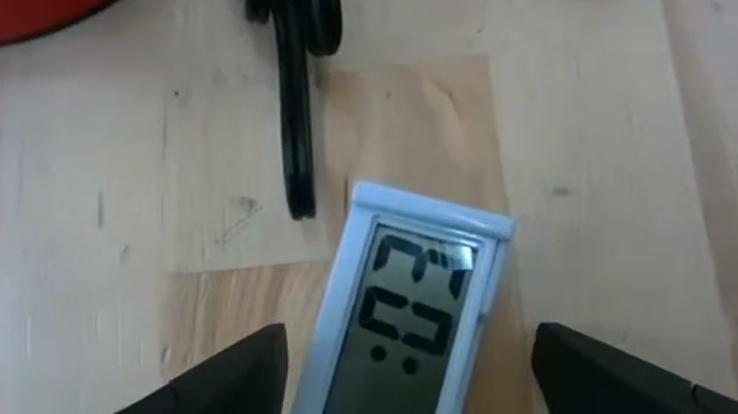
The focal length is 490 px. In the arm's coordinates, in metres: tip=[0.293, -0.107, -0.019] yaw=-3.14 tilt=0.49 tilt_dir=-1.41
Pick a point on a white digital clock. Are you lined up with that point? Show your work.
White digital clock: at (404, 350)
Spot straight below the gripper: (417, 341)
Error right in the image ≈ -0.002 m
Error up in the image ≈ -0.001 m
Image right, in the arm's axes = (cos(yaw), sin(yaw)) = (cos(-3.14), sin(-3.14)) = (-1.000, -0.002)
Image up, in the arm's axes = (-sin(yaw), cos(yaw)) = (0.002, -1.000)
Move = error right · image right + error up · image up = -0.002 · (-1.000, -0.002) + (-0.001) · (0.002, -1.000) = (0.002, 0.001) m
New position = tip + move = (0.293, -0.107) + (0.002, 0.001) = (0.295, -0.106) m
Distance to move = √(0.002² + 0.001²) = 0.002 m
Lined up (within 0.02 m)? 0.002 < 0.02, so yes
